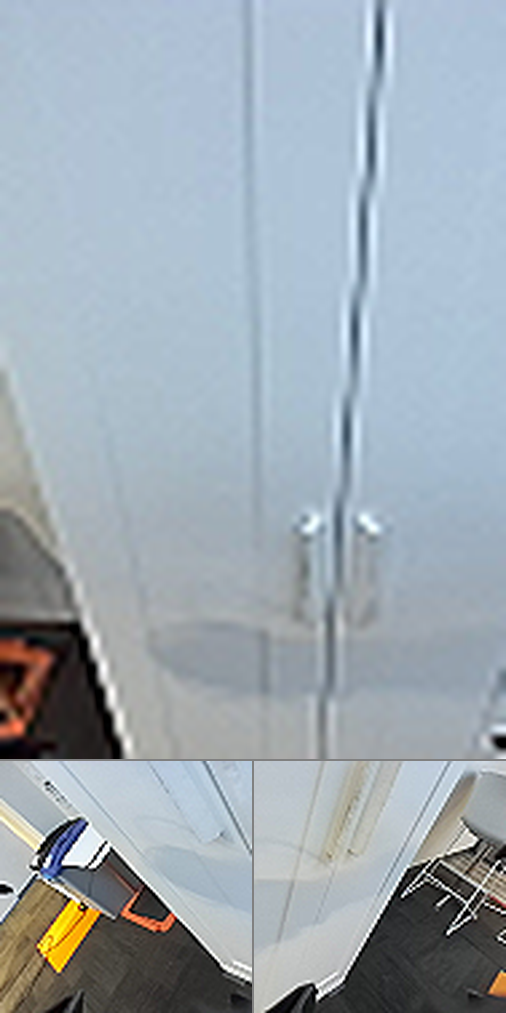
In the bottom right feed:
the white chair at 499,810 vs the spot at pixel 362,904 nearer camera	spot at pixel 362,904
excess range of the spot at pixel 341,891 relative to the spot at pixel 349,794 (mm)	229
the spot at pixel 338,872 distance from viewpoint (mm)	580
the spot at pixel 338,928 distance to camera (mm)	799
